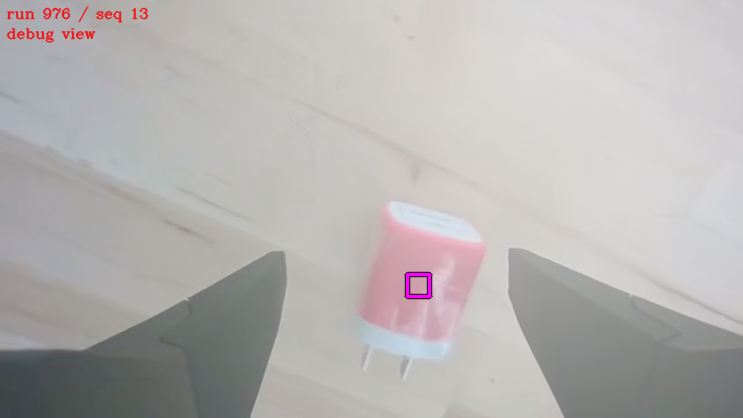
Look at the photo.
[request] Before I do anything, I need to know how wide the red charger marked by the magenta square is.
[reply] 2.9 centimeters
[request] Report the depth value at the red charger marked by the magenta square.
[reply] 10.3 centimeters
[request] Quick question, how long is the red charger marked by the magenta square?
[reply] 4.3 centimeters
